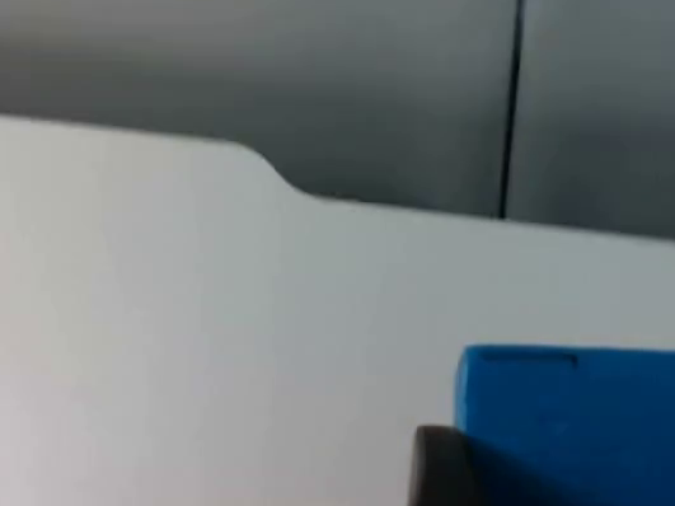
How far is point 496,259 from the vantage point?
1.330ft

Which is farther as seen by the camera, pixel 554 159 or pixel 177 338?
pixel 554 159

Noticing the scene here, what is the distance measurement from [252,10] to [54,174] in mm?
155

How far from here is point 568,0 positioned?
0.37 m

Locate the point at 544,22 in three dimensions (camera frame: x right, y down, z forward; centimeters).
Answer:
(10.1, -11.3, 38.6)

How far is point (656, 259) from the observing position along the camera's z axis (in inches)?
15.53

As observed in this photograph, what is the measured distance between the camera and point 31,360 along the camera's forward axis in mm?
413

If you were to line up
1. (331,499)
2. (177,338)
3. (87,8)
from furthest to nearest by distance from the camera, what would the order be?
(87,8), (177,338), (331,499)

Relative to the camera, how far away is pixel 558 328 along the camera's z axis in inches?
15.11

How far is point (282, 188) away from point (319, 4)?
10.1 cm

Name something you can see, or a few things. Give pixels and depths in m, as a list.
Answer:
- blue cube (603, 445): 0.110 m

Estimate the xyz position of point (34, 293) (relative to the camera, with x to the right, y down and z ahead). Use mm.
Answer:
(-168, 22, 432)

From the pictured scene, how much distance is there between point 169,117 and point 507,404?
461mm

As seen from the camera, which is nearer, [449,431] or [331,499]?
[449,431]

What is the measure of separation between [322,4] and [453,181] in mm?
158

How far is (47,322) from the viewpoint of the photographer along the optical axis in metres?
0.42

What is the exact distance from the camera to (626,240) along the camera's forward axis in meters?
0.40

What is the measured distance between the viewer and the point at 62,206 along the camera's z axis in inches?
17.99
